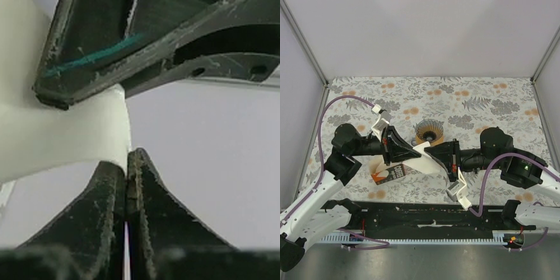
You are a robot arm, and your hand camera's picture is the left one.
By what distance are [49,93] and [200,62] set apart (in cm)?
7.8

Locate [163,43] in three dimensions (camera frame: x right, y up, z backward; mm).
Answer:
(8, 33, -171)

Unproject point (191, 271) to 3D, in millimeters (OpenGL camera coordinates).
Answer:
(3, -9, -35)

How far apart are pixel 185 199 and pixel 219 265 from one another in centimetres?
84.5

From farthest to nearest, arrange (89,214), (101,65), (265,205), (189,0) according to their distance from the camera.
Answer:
(265,205) → (189,0) → (101,65) → (89,214)

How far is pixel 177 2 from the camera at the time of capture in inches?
7.20

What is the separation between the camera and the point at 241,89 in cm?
98.1

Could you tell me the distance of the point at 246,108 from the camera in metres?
0.956

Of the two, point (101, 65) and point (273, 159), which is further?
point (273, 159)

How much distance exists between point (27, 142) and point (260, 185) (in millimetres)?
753

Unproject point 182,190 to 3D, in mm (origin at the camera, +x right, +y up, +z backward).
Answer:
(74, -86, -881)

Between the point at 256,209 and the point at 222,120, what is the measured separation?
7.39 inches

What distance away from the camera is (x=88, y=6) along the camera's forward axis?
0.169 m

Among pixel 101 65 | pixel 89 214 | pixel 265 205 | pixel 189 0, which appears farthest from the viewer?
pixel 265 205

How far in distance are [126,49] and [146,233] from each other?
93 millimetres

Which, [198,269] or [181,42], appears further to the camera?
[181,42]

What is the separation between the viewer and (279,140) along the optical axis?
0.912 metres

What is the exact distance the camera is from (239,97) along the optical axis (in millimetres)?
972

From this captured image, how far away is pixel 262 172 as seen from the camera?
0.882 metres

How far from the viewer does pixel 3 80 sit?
170mm

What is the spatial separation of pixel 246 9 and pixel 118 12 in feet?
0.158

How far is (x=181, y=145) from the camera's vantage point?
0.930m

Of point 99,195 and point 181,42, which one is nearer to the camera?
point 99,195
